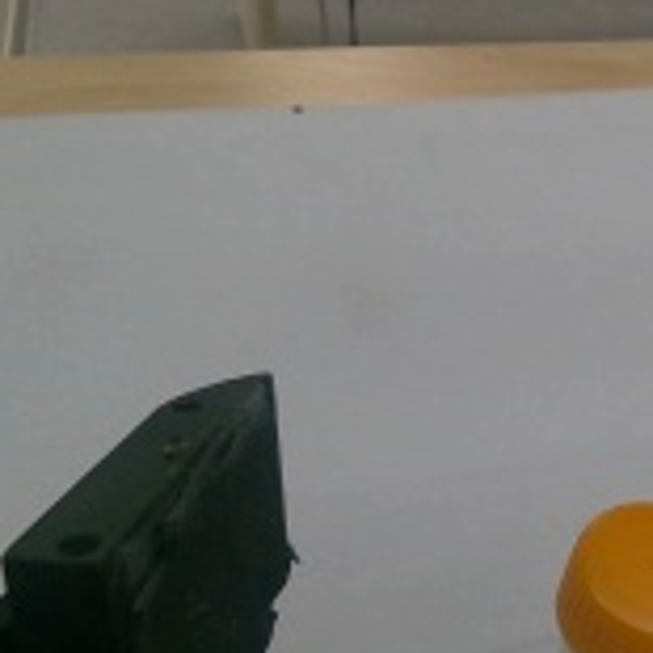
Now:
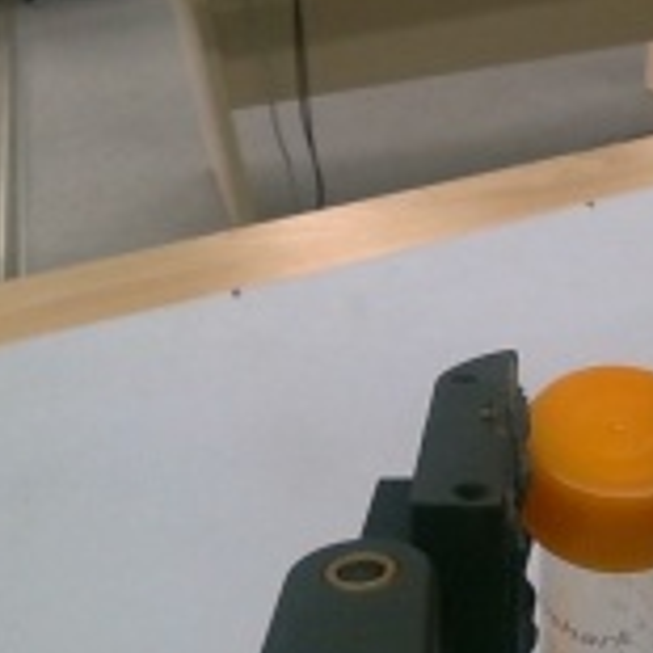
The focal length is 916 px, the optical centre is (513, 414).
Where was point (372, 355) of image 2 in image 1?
[442, 200]
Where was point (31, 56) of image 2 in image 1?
out of view
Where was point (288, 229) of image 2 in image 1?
[346, 59]
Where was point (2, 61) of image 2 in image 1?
out of view
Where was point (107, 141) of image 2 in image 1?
out of view
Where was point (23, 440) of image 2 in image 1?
[51, 218]
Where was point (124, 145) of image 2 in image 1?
out of view
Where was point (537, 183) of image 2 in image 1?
[622, 61]
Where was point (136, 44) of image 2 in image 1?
out of view
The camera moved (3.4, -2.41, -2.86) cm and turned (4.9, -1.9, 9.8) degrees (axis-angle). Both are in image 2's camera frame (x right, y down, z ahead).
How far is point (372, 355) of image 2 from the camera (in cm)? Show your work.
Match in image 1: (442, 200)
Lens distortion: small
Without the rotation = (442, 200) rotated by (-4.9, 1.9, -9.8) degrees = (445, 294)
Disparity in x = 445 - 372 = 73 px
Pixels from centre = 445 - 513 = -68 px
Depth = (focal length * move right - pixels from centre * move ahead) / disparity = (916 * 3.4 - (-68) * (-2.86)) / 73 = (3114.4 - 194.48) / 73 = 2919.92 / 73 = 40.0 cm
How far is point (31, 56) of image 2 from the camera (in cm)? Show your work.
Match in image 1: out of view, so can't triangulate
Estimated depth: about 276.6 cm
